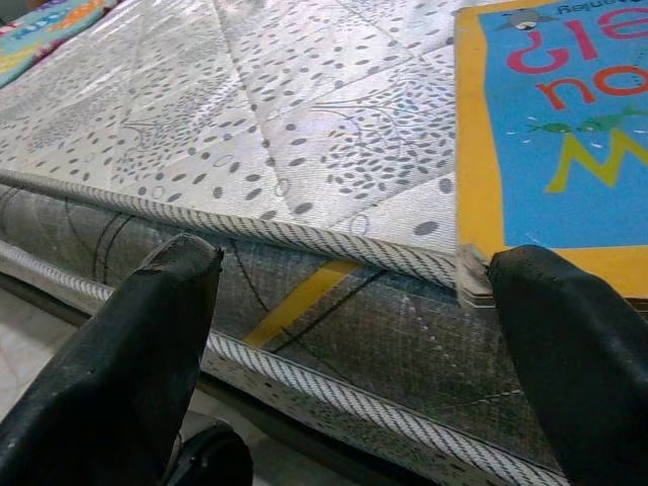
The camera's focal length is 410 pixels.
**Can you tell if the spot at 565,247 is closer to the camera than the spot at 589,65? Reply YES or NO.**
YES

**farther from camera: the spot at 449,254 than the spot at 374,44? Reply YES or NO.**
NO

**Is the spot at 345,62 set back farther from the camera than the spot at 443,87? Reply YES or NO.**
YES

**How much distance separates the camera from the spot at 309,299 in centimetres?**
16.5

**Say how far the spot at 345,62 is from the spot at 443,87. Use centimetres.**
8.0

